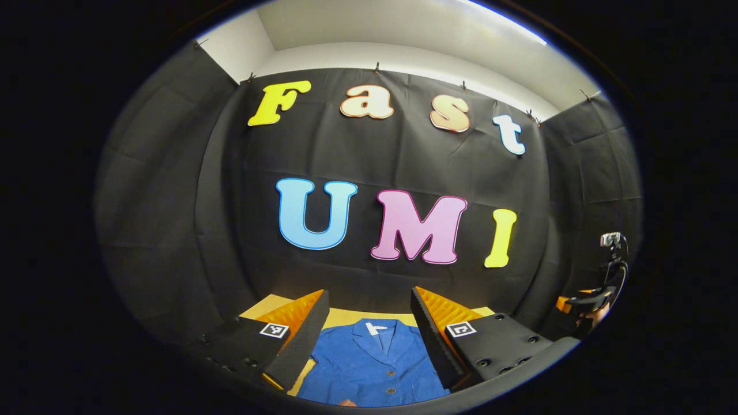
Tell me the distance between the camera and the point at 253,227. Use cm. Leave out the unit.
Answer:
72
Estimate depth: the point at 243,170. Use cm. Leave out the unit.
Answer:
70
Give me the depth of the point at 349,159. Use cm. Leave out the unit.
Answer:
71
In this picture, how far from the camera is the point at 406,158 (cm)? Leave out the unit.
Answer:
70
